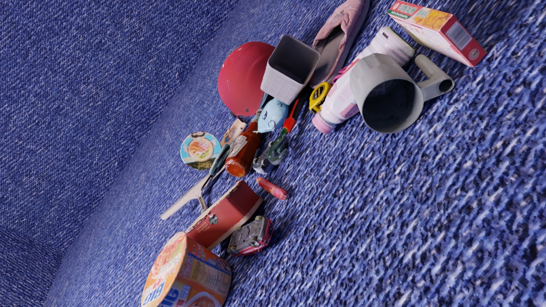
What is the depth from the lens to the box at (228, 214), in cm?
78.6
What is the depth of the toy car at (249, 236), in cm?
68.6
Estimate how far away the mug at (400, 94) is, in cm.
56.0
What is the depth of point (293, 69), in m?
0.783
